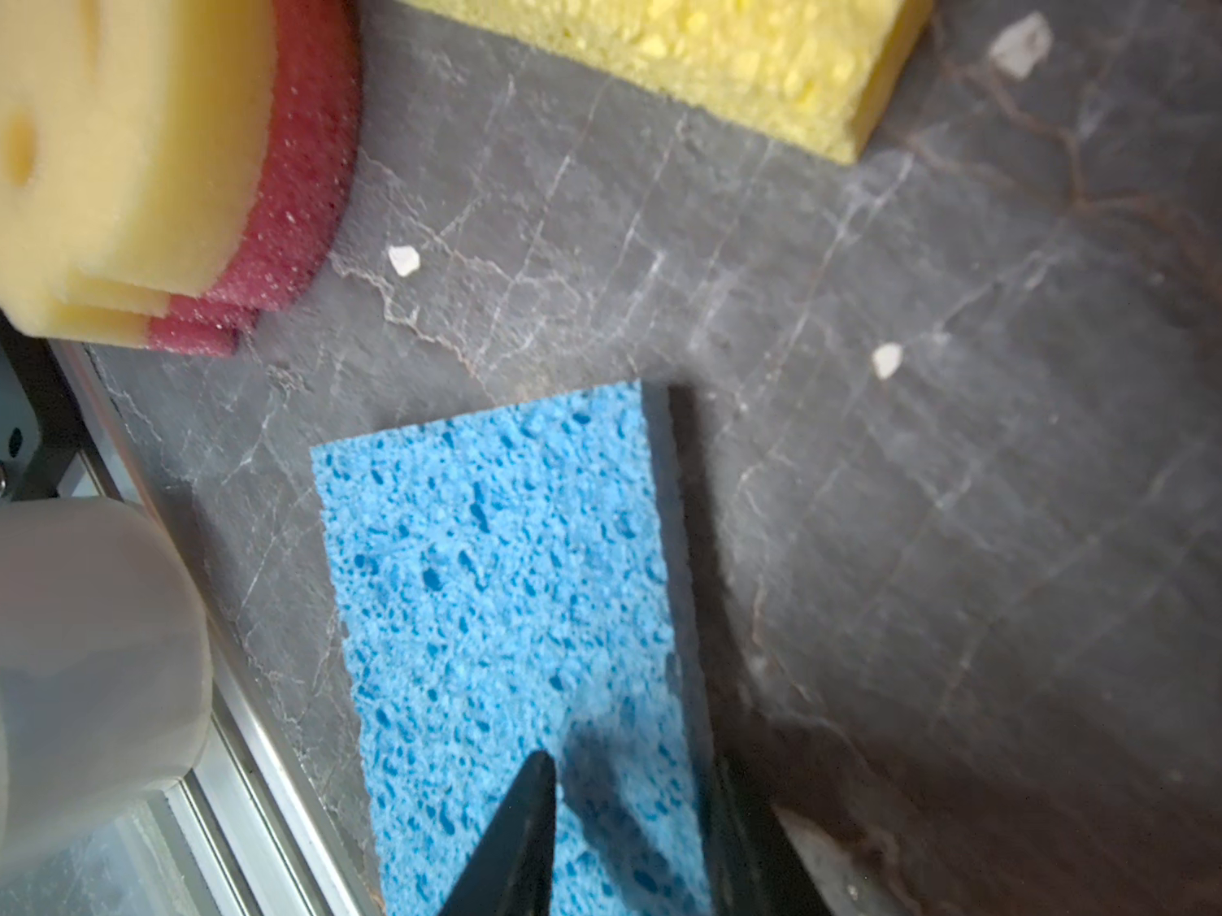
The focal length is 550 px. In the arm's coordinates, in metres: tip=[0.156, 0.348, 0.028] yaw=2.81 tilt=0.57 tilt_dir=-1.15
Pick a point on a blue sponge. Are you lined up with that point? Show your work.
Blue sponge: at (495, 550)
Going straight down, the gripper lands at: (624, 789)
Offset right in the image ≈ -0.022 m
Offset up in the image ≈ 0.038 m
Image right, in the arm's axes = (cos(yaw), sin(yaw)) = (cos(2.81), sin(2.81)) = (-0.946, 0.326)
Image up, in the arm's axes = (-sin(yaw), cos(yaw)) = (-0.326, -0.946)
Move = offset right · image right + offset up · image up = -0.022 · (-0.946, 0.326) + 0.038 · (-0.326, -0.946) = (0.008, -0.043) m
New position = tip + move = (0.156, 0.348) + (0.008, -0.043) = (0.164, 0.305) m
Distance to move = √(0.008² + (-0.043)²) = 0.044 m
Lined up (within 0.02 m)? 0.044 ≥ 0.02, so no
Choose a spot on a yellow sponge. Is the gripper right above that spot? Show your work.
Yellow sponge: at (793, 69)
Going straight down, the gripper lands at: (624, 789)
Offset right in the image ≈ 0.026 m
Offset up in the image ≈ 0.104 m
Image right, in the arm's axes = (cos(yaw), sin(yaw)) = (cos(2.81), sin(2.81)) = (-0.946, 0.326)
Image up, in the arm's axes = (-sin(yaw), cos(yaw)) = (-0.326, -0.946)
Move = offset right · image right + offset up · image up = 0.026 · (-0.946, 0.326) + 0.104 · (-0.326, -0.946) = (-0.058, -0.090) m
New position = tip + move = (0.156, 0.348) + (-0.058, -0.090) = (0.098, 0.258) m
Distance to move = √((-0.058)² + (-0.090)²) = 0.107 m
Lined up (within 0.02 m)? 0.107 ≥ 0.02, so no
